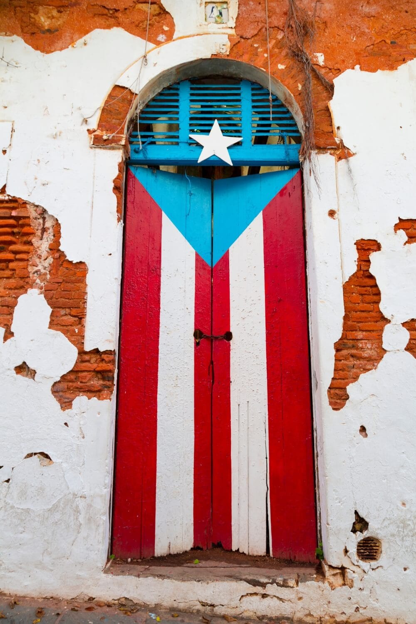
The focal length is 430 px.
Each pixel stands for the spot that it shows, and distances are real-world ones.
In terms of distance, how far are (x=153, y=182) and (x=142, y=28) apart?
1241 millimetres

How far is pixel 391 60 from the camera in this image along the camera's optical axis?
340 cm

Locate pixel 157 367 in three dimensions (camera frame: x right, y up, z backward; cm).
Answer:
(-37, -41, -321)

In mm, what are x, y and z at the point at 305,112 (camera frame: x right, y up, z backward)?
(745, 1515, -3301)

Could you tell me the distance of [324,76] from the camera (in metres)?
3.37

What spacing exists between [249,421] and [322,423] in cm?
53

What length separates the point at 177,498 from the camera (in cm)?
307

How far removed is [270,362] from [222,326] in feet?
1.48

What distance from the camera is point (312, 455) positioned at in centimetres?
307

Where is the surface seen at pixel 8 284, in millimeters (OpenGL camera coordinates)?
(-1448, 201, -3148)

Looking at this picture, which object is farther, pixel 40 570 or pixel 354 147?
pixel 354 147

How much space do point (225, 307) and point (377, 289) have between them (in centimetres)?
111

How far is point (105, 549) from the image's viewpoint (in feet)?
9.20

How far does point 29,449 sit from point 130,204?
1.93m

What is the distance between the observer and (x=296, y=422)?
312 centimetres

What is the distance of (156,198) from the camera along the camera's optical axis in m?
3.44

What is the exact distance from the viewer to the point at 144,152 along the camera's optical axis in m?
3.46

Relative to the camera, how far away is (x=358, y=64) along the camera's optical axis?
134 inches

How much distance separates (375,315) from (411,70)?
198cm

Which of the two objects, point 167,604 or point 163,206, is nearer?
point 167,604
